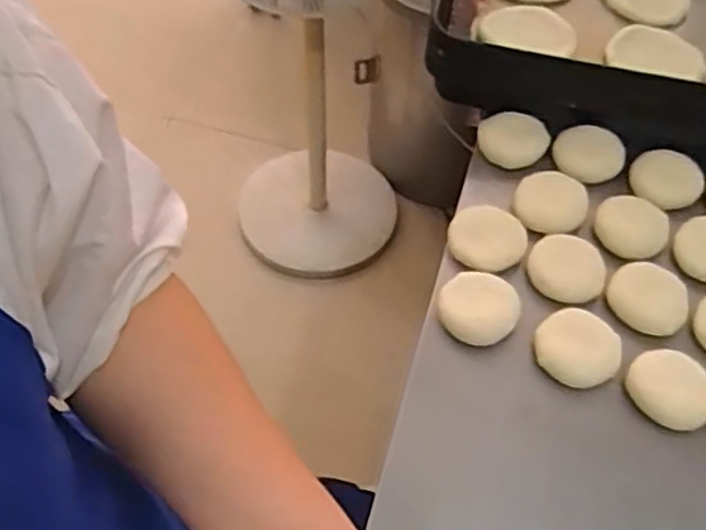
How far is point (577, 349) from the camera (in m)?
0.597
